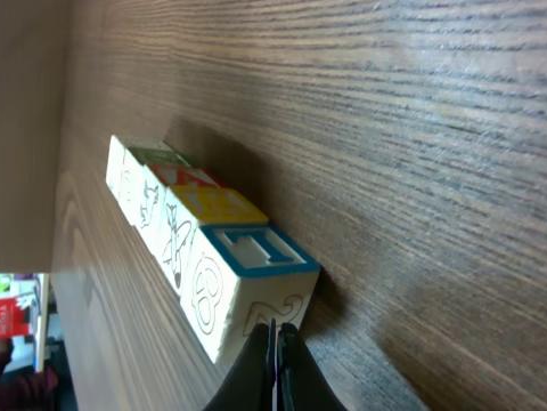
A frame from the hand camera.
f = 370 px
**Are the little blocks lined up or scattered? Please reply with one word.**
Lined

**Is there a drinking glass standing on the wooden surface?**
No, there isn't.

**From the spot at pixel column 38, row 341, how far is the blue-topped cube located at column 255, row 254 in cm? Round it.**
190 cm

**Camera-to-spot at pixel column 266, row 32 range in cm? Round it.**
14 cm

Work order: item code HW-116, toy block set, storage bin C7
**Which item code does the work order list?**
HW-116

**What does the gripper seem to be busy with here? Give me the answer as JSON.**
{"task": "handling or arranging small toy blocks on a wooden surface"}

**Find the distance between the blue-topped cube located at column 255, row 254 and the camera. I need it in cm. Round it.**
11 cm

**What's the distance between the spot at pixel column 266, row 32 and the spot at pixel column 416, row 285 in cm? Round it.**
11 cm

